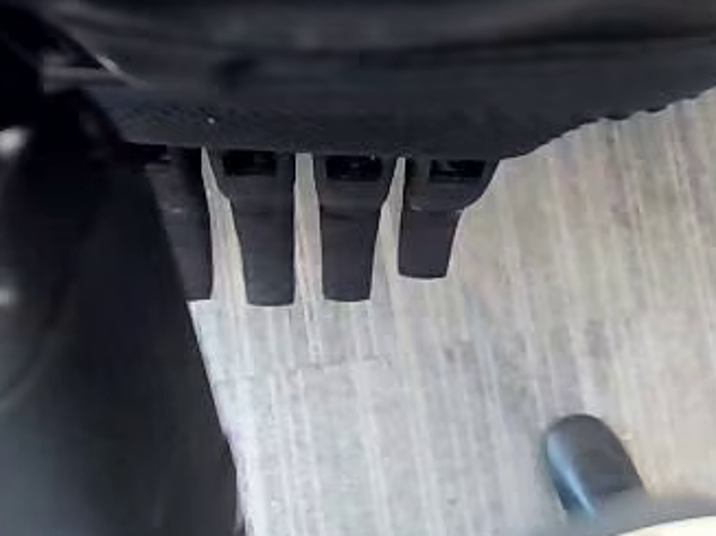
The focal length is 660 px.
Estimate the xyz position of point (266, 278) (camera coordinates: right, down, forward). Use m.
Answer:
(-0.024, 0.003, 0.172)

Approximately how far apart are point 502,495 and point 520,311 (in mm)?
156

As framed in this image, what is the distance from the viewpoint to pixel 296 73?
0.06 metres

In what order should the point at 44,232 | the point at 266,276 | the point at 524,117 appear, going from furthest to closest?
1. the point at 266,276
2. the point at 524,117
3. the point at 44,232

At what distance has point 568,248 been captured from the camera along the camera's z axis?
1.888 feet

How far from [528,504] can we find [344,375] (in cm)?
18.9

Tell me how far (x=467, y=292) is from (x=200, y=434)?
0.52 m

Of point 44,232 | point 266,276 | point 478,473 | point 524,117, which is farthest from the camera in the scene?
point 478,473

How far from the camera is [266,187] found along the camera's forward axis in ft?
0.40

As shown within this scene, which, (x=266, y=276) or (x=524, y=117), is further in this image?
(x=266, y=276)

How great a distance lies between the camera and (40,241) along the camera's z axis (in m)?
0.05

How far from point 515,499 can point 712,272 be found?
0.851 feet

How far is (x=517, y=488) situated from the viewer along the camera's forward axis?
57.2cm

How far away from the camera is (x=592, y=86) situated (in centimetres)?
6.7

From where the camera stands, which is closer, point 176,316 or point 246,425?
point 176,316

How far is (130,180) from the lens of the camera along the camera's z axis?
60 millimetres

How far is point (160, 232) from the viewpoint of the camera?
0.209 feet

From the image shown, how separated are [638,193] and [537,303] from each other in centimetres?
13.1

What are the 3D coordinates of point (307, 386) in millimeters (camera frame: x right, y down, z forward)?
(-44, 102, 578)

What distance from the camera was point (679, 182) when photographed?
0.57 m

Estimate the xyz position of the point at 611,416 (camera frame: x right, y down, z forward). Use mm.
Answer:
(215, 126, 568)

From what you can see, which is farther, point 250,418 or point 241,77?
point 250,418

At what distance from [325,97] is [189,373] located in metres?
0.03
